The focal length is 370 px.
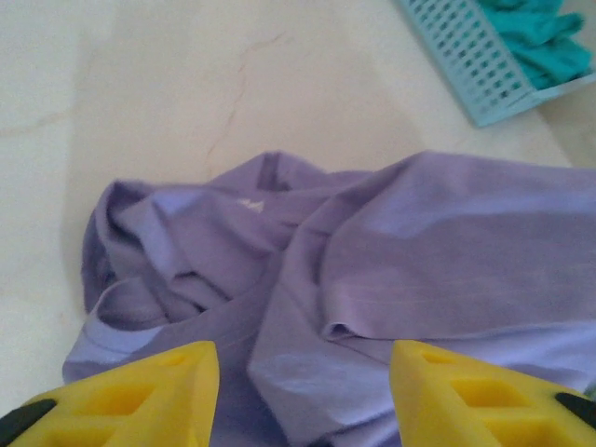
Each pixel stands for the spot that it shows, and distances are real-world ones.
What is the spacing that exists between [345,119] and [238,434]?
1.003 feet

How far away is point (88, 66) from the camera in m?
0.286

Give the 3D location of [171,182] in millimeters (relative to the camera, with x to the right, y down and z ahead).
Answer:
(-98, -31, 282)

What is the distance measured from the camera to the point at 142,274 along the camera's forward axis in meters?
0.205

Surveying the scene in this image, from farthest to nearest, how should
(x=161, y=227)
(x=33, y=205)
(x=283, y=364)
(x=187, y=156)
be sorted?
(x=187, y=156), (x=33, y=205), (x=161, y=227), (x=283, y=364)

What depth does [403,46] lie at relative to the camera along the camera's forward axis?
483 millimetres

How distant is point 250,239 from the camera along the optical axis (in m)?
0.217

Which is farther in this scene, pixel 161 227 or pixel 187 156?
pixel 187 156

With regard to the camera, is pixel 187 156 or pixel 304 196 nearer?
pixel 304 196

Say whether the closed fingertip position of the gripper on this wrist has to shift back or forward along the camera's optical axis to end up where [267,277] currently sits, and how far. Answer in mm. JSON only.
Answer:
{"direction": "forward", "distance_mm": 121}

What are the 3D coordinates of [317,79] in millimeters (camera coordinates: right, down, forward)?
(20, -153, 391)

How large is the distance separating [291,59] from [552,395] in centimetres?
38.3

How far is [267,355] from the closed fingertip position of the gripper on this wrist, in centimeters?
7.4

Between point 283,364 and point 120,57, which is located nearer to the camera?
point 283,364

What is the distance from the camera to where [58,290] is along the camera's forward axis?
0.226 m

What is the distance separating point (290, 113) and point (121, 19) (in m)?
0.167

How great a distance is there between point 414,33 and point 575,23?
0.680 feet

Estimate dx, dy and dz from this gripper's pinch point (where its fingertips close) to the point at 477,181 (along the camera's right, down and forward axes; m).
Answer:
(0.075, -0.053, 0.062)

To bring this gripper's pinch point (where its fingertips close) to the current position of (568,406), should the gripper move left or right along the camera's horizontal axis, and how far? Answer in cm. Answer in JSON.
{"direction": "right", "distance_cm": 4.3}

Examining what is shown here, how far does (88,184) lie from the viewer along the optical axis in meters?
0.255

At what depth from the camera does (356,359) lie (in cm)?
15.2

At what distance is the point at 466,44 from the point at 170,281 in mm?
455

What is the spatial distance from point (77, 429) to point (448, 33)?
0.542 metres

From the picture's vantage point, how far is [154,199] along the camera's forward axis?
20.1 centimetres

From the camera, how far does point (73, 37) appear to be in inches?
11.40

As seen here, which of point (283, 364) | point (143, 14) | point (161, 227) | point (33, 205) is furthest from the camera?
point (143, 14)

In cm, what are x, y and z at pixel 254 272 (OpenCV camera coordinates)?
(-2.6, 2.9, 21.7)
